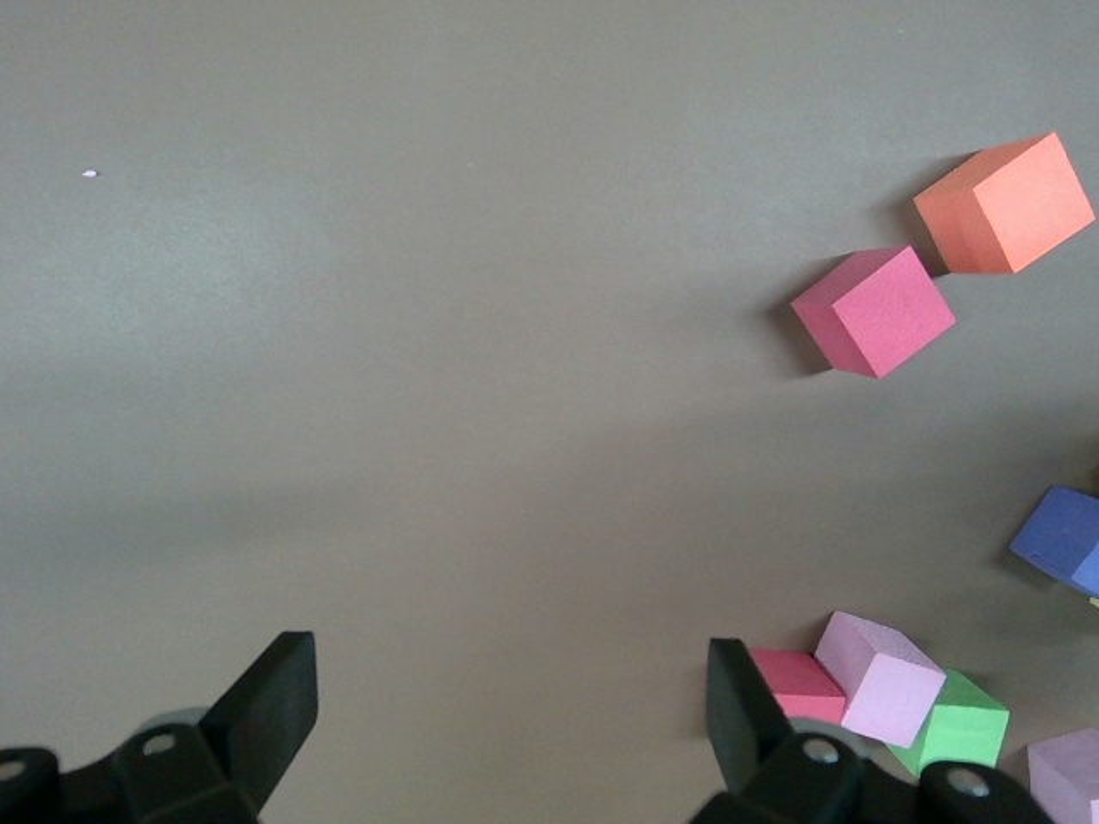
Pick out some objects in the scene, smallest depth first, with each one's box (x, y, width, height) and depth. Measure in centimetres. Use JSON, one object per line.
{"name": "orange cube", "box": [915, 132, 181, 141], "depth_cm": 40.4}
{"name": "pink cube", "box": [792, 247, 163, 131], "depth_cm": 41.1}
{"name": "pink cube", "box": [816, 611, 130, 136], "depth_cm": 46.7}
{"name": "green cube", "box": [888, 670, 122, 106], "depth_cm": 47.9}
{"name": "pink cube", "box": [750, 649, 97, 75], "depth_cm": 48.0}
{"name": "blue cube", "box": [1010, 486, 89, 111], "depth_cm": 48.5}

